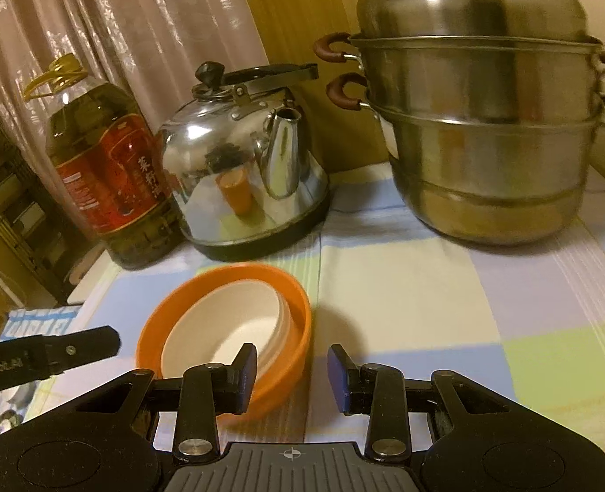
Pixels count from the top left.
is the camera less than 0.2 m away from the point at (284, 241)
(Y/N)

N.

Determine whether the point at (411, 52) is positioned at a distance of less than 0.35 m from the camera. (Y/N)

Y.

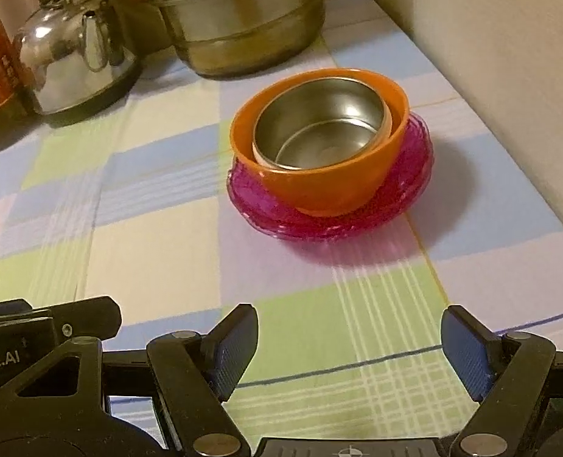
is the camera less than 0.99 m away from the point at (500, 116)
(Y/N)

Y.

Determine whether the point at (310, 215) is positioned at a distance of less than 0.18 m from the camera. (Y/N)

N.

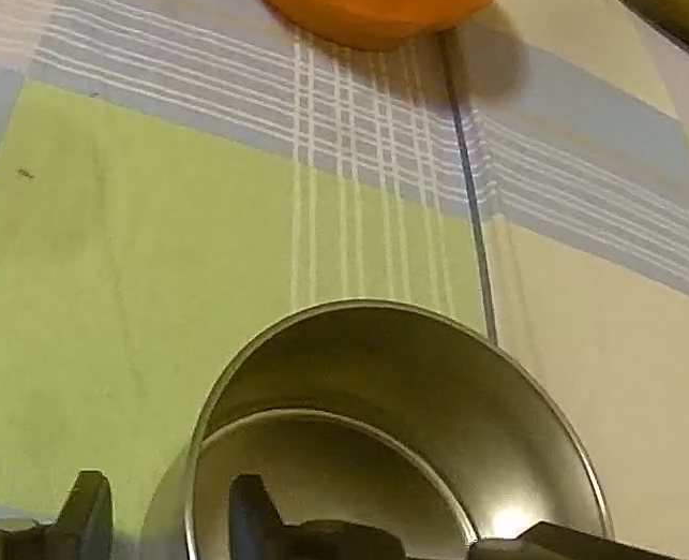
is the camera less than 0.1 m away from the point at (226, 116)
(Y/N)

N.

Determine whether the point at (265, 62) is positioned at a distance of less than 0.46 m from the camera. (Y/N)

Y.

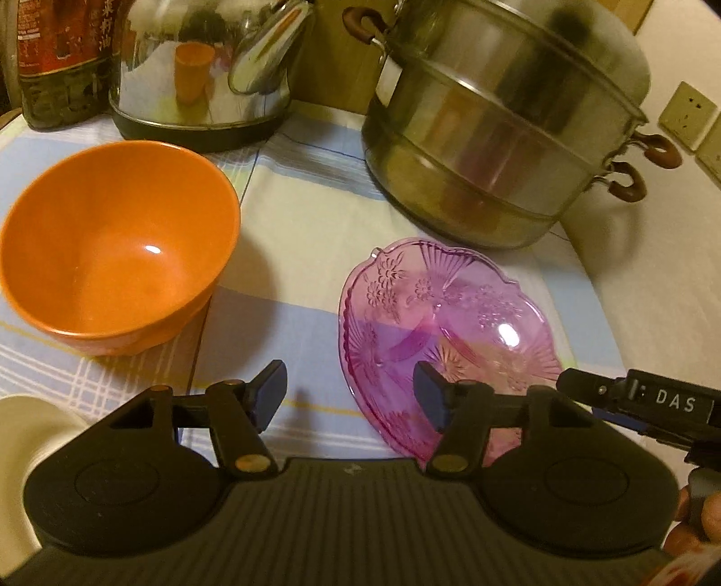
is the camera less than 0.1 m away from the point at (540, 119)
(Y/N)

N.

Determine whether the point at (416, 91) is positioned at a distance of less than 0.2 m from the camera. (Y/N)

N.

